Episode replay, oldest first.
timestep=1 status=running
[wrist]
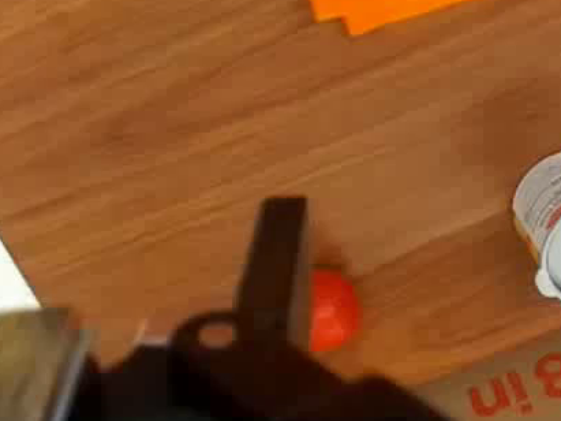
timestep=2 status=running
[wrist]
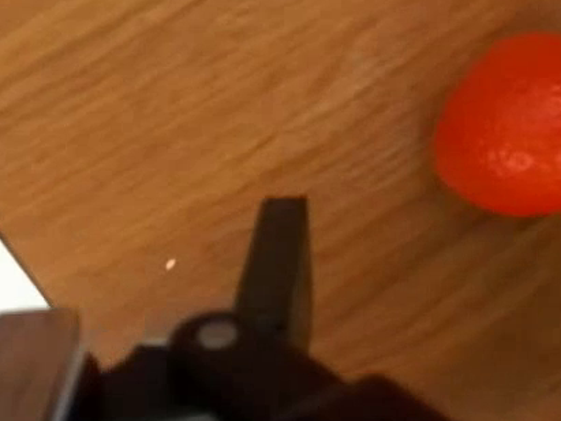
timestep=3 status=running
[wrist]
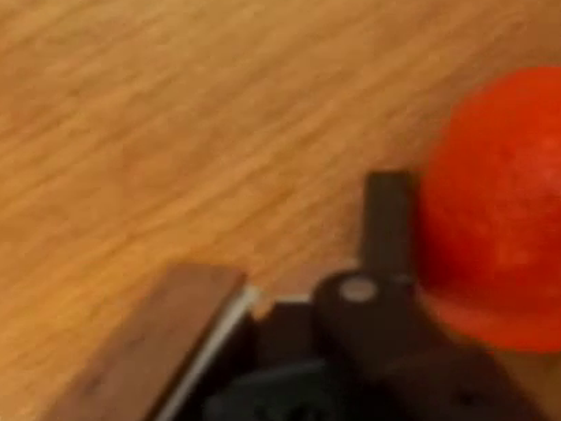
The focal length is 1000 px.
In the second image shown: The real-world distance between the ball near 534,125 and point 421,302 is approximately 3 inches.
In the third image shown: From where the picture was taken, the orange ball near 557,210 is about 6 inches away.
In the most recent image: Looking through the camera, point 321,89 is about 7 inches away.
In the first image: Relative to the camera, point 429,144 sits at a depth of 21 inches.
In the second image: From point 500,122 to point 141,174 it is 4 inches.
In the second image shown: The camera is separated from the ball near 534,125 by 9 inches.
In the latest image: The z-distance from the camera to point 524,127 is 6 inches.
